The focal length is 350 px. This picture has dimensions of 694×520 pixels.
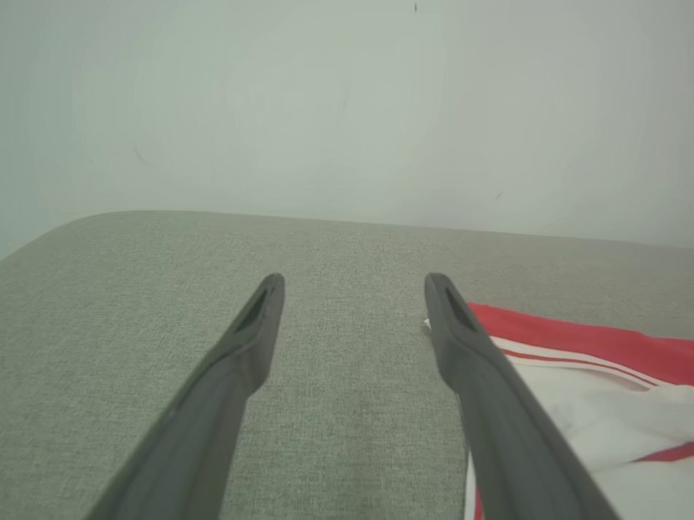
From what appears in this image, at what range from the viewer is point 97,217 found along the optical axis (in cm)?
43.4

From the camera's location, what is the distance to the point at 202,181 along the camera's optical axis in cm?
58.6

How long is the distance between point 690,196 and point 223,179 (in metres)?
0.81

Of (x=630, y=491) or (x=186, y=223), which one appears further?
(x=186, y=223)

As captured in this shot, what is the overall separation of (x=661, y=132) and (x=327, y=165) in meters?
0.54

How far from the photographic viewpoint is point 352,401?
20.1cm

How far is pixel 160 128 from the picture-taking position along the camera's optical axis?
0.55m

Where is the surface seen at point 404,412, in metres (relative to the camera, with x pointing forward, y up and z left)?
(0.196, -0.087, -0.033)

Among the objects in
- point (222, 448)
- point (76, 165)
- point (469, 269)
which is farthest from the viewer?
point (76, 165)

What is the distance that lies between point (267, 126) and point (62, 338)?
1.352 feet

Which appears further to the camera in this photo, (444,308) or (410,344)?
(410,344)

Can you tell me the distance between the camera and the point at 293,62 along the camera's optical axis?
1.658 feet

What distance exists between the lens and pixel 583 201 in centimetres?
59.5

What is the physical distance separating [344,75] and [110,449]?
51.4 centimetres

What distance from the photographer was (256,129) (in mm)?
548

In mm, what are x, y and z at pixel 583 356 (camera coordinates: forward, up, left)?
(234, -67, -165)

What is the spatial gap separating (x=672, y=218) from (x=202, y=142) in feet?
2.71

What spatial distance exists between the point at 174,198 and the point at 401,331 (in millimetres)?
507

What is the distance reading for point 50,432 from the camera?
17.6 centimetres

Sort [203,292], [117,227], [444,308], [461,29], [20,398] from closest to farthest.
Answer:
[444,308] → [20,398] → [203,292] → [117,227] → [461,29]

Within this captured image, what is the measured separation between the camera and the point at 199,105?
20.94 inches

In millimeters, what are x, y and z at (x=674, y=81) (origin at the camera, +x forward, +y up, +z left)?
(505, 270, -494)

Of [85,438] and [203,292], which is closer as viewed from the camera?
[85,438]
